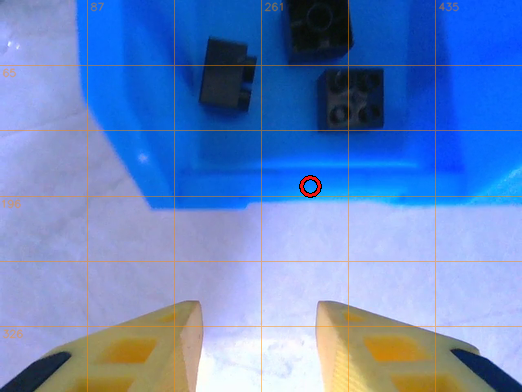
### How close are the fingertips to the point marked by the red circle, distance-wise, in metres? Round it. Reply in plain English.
Roughly 0.07m.

